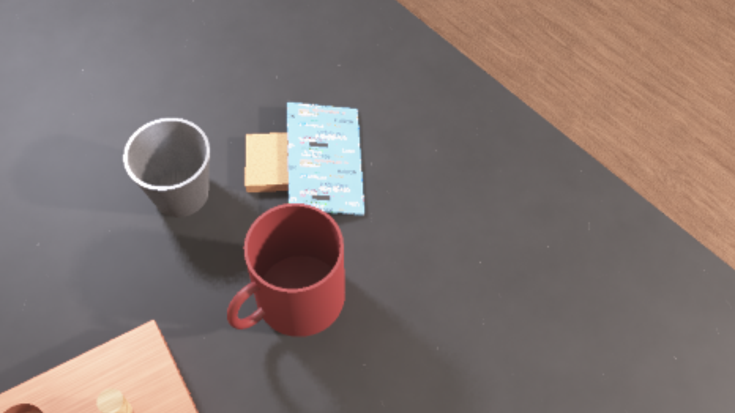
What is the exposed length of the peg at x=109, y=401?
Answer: about 3 centimetres
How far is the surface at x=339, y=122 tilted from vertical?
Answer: about 76°
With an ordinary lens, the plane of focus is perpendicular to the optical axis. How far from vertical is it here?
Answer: about 61°
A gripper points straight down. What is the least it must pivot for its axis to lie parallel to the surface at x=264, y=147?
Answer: about 90°
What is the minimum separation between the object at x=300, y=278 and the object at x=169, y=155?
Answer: about 9 centimetres
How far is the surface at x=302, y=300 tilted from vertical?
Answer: about 0°
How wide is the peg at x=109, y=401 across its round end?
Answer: about 2 centimetres
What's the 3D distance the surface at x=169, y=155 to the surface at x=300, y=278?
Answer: about 20 centimetres
